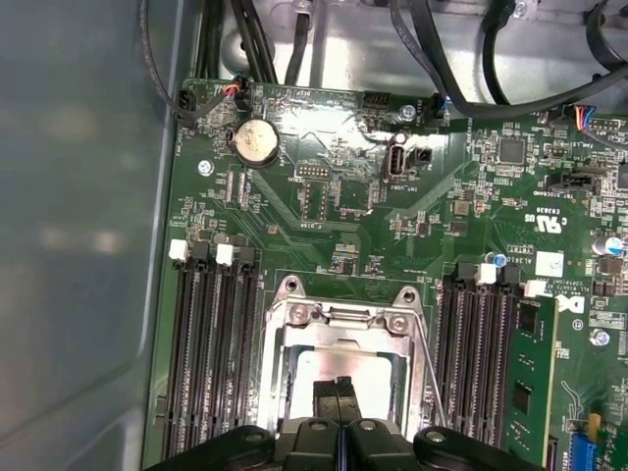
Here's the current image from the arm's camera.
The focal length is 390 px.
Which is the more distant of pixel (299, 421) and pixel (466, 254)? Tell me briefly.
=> Pixel (466, 254), by depth.
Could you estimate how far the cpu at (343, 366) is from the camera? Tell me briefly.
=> The camera is 17.6 cm from the cpu at (343, 366).
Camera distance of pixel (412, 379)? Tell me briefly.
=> Looks like 18.0 cm.
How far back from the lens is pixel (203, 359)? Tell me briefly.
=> The camera is 18.1 cm from pixel (203, 359).
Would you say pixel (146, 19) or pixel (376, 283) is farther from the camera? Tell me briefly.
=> Pixel (376, 283) is further away.
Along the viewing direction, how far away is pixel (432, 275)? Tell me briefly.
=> Roughly 18.5 cm from the viewpoint.
